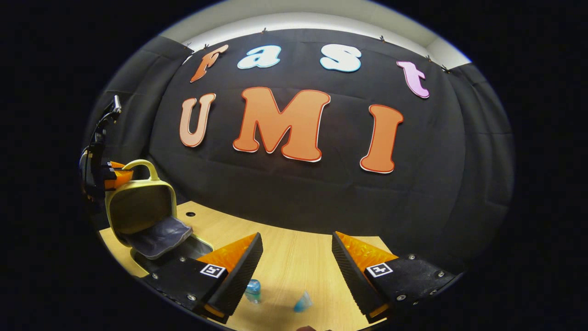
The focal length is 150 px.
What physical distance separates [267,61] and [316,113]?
41.0cm

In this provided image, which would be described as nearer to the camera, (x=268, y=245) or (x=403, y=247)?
(x=268, y=245)

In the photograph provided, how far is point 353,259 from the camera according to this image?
0.285 ft

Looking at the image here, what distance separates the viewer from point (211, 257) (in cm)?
8.3

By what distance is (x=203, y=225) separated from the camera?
20.58 inches

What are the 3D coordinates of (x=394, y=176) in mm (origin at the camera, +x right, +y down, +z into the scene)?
(414, 33, 525)

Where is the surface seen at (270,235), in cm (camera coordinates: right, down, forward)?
(-11.2, 32.5, 58.1)

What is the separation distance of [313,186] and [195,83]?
96.2 cm

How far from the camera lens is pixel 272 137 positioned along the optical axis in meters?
0.554

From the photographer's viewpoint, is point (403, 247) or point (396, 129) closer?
point (396, 129)

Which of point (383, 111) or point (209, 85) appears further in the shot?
point (209, 85)

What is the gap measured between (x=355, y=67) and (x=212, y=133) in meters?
0.736

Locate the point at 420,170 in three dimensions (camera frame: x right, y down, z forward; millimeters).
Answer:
(563, 2, 499)

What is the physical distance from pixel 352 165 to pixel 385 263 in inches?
19.98

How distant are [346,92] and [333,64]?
0.181 m

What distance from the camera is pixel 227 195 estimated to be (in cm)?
64.7

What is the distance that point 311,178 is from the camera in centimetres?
57.1

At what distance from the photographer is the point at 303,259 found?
44.9 centimetres

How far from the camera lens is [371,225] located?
1.930 ft

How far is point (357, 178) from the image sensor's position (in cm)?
54.8

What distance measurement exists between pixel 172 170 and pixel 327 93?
0.966 meters
